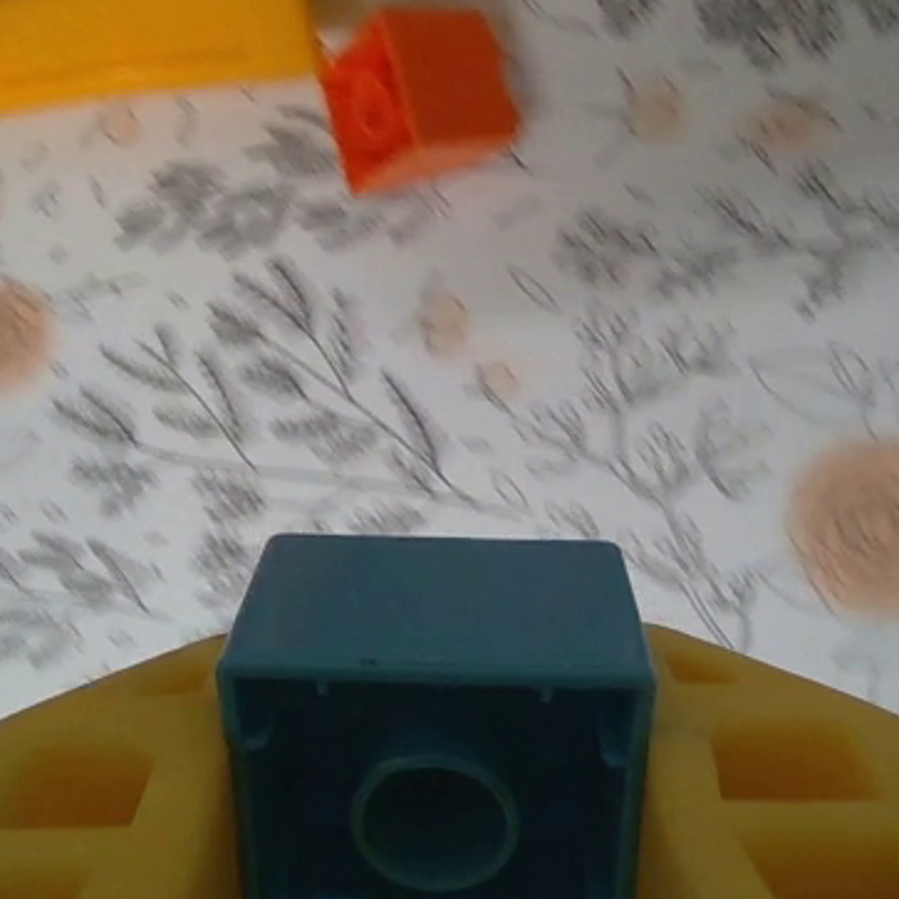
the single orange brick located at (417, 97) grasp width ... 0.04 m
estimated 3D distance, the single orange brick located at (417, 97) to the blue brick located at (437, 746) ... 0.16 m
depth to the single orange brick located at (417, 97) ... 0.20 m
